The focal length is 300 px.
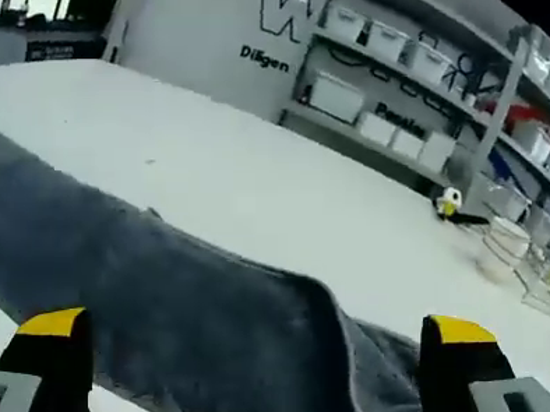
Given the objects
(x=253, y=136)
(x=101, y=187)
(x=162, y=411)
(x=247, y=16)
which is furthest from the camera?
(x=247, y=16)

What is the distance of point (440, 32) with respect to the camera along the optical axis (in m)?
1.976

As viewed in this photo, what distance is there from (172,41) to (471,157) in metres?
2.861

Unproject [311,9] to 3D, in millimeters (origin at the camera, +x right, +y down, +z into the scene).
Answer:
(358, -1686, 2136)

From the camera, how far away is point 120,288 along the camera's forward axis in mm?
205

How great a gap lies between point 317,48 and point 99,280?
8.342ft

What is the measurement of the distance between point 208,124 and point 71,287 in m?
0.552

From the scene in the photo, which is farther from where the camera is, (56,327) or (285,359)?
(285,359)

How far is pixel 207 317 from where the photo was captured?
22.0cm

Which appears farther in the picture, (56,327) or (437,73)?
(437,73)

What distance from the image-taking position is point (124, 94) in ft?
2.126

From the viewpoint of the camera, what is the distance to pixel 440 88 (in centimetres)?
168.8

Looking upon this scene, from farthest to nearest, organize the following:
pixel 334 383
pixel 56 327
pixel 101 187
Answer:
pixel 101 187 > pixel 334 383 > pixel 56 327

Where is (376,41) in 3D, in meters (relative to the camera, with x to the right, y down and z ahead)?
(0.747, -1.145, 1.779)

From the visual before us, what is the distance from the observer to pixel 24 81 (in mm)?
477

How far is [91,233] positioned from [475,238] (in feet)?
3.267

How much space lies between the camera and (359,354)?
0.246 m

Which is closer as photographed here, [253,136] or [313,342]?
[313,342]

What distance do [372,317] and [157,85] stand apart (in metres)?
0.895

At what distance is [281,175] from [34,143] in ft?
1.452

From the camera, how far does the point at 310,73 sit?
2356mm

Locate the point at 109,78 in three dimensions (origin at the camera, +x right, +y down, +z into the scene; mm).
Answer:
(-500, -383, 737)

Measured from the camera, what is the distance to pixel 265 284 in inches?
11.13
